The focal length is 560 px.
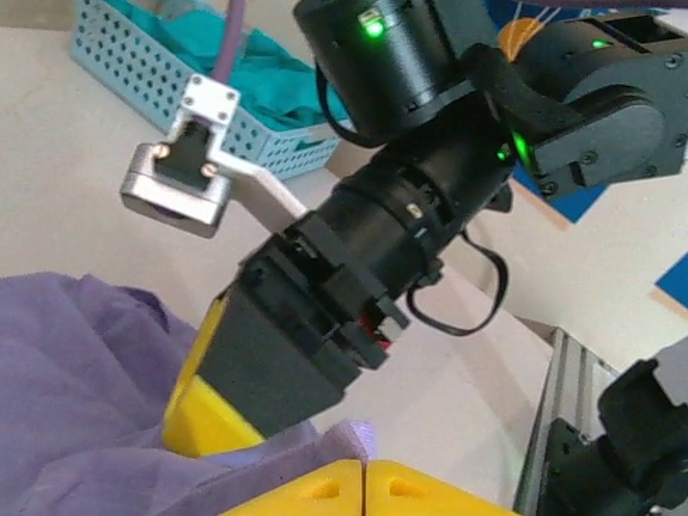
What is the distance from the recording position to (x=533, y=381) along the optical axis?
1.994ft

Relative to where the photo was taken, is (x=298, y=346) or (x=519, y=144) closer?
(x=298, y=346)

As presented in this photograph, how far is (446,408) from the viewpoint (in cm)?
49.2

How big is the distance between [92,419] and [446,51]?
237mm

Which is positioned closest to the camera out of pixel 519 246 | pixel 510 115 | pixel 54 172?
pixel 510 115

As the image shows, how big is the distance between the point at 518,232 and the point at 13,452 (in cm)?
63.4

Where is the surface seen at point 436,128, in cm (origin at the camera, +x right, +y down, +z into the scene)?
(4.2, -5.8, 25.1)

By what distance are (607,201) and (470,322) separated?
0.770ft

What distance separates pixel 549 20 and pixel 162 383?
23.21 inches

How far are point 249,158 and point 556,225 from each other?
0.401 m

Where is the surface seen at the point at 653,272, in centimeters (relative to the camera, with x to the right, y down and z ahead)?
(38.9, 1.8, 68.3)

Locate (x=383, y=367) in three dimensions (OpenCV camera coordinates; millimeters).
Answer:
(35, 99, 494)

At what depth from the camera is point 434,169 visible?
9.55 inches

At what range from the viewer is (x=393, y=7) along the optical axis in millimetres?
210

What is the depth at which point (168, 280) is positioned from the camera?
441mm

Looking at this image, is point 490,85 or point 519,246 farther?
point 519,246

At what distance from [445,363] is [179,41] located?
445mm

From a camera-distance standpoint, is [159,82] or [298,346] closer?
[298,346]

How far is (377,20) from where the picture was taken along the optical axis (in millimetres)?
210

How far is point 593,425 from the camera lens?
59.7 centimetres

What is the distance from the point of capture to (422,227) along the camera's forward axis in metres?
0.238

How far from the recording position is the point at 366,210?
235 millimetres

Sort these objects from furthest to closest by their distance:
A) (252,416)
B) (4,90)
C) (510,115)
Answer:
(4,90)
(510,115)
(252,416)
